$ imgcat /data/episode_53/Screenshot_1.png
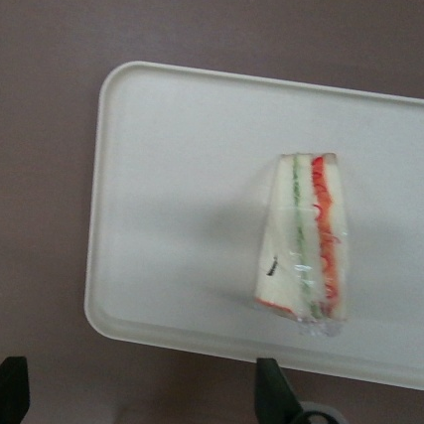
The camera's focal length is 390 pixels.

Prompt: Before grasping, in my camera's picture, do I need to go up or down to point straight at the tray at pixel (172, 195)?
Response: Move up in the image.

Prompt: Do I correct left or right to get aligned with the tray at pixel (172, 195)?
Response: Right for the tray at pixel (172, 195).

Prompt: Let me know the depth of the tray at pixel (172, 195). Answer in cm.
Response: Approximately 35.7 cm.

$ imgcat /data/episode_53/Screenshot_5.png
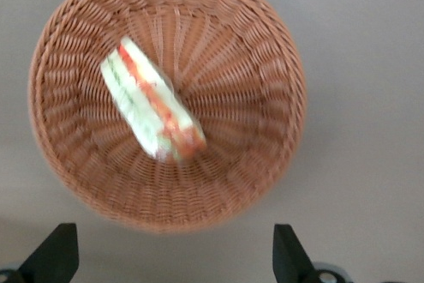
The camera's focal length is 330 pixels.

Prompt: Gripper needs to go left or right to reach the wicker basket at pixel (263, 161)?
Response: Right.

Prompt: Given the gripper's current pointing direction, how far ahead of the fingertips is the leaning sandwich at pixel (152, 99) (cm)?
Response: About 15.2 cm, forward only.

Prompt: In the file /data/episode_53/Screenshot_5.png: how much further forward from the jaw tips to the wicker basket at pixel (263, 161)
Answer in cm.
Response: 21.2 cm ahead.

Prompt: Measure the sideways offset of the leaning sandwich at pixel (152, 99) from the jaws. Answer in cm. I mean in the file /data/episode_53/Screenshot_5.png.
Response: Should be 3.3 cm to the left.

